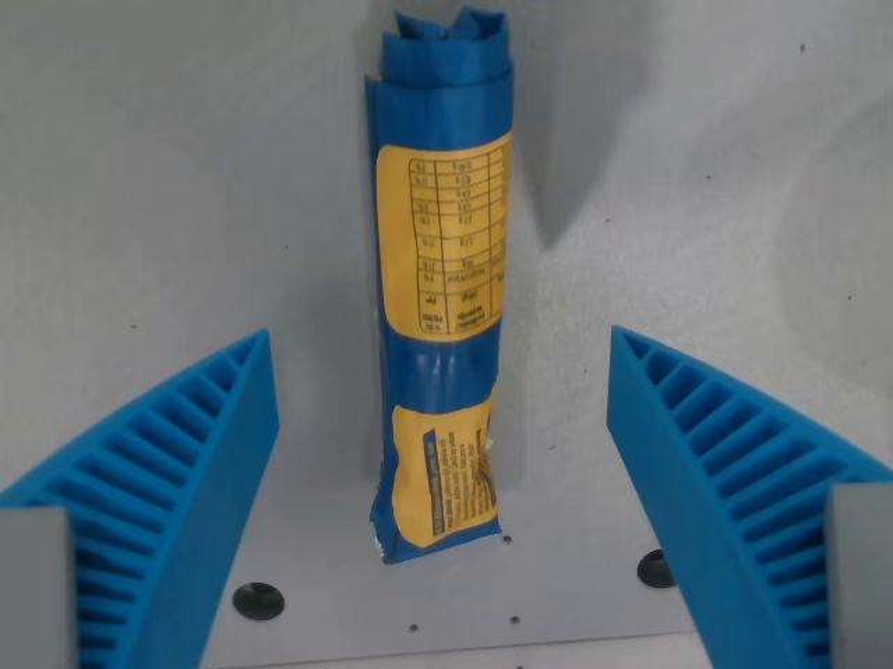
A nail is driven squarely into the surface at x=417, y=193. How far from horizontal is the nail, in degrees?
65
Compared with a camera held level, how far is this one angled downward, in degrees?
63
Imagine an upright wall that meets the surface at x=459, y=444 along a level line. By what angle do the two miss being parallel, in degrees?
73
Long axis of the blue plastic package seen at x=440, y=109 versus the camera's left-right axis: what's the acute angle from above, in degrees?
90
